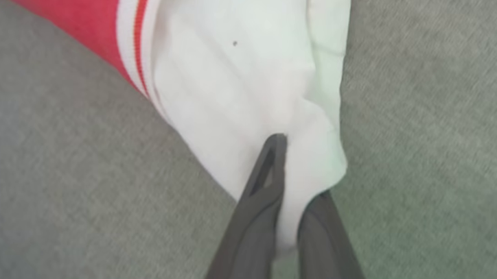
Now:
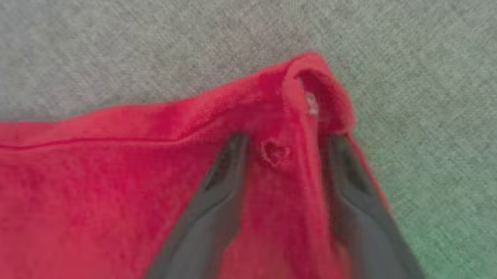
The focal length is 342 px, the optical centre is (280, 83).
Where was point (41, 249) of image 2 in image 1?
out of view
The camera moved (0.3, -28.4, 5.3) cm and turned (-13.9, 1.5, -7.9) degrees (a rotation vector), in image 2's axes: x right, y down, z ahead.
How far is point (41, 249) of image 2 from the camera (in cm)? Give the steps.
In image 1: out of view, so can't triangulate
Depth ≈ 9.4 cm
